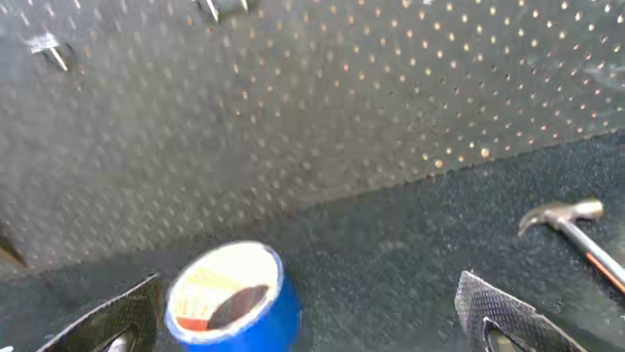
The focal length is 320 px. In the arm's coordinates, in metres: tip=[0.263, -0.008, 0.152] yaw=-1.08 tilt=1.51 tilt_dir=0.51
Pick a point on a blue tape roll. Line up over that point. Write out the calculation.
Blue tape roll: at (264, 333)
Going straight down, the gripper lands: below the picture
Error right in the picture ≈ -0.062 m
Error up in the picture ≈ 0.057 m
Picture right, in the arm's axes = (cos(yaw), sin(yaw)) = (cos(-1.08), sin(-1.08)) = (0.471, -0.882)
Picture up, in the arm's axes = (-sin(yaw), cos(yaw)) = (0.882, 0.471)
Move = error right × picture right + error up × picture up = -0.062 × (0.471, -0.882) + 0.057 × (0.882, 0.471) = (0.021, 0.082) m
New position = tip + move = (0.263, -0.008) + (0.021, 0.082) = (0.284, 0.074) m
Length of the move = √(0.021² + 0.082²) = 0.085 m
Lined up before the move (within 0.02 m)? 0.085 ≥ 0.02, so no
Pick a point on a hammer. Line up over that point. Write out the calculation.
Hammer: at (559, 214)
Going straight down, the gripper lands: below the picture
Error right in the picture ≈ 0.167 m
Error up in the picture ≈ 0.135 m
Picture right, in the arm's axes = (cos(yaw), sin(yaw)) = (cos(-1.08), sin(-1.08)) = (0.471, -0.882)
Picture up, in the arm's axes = (-sin(yaw), cos(yaw)) = (0.882, 0.471)
Move = error right × picture right + error up × picture up = 0.167 × (0.471, -0.882) + 0.135 × (0.882, 0.471) = (0.198, -0.084) m
New position = tip + move = (0.263, -0.008) + (0.198, -0.084) = (0.461, -0.092) m
Length of the move = √(0.198² + (-0.084)²) = 0.215 m
Lined up before the move (within 0.02 m)? 0.215 ≥ 0.02, so no
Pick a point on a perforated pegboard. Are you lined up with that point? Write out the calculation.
Perforated pegboard: at (209, 125)
Going straight down, the gripper lands: below the picture
Error right in the picture ≈ -0.120 m
Error up in the picture ≈ 0.241 m
Picture right, in the arm's axes = (cos(yaw), sin(yaw)) = (cos(-1.08), sin(-1.08)) = (0.471, -0.882)
Picture up, in the arm's axes = (-sin(yaw), cos(yaw)) = (0.882, 0.471)
Move = error right × picture right + error up × picture up = -0.120 × (0.471, -0.882) + 0.241 × (0.882, 0.471) = (0.156, 0.219) m
New position = tip + move = (0.263, -0.008) + (0.156, 0.219) = (0.419, 0.211) m
Length of the move = √(0.156² + 0.219²) = 0.269 m
Lined up (within 0.02 m)? 0.269 ≥ 0.02, so no
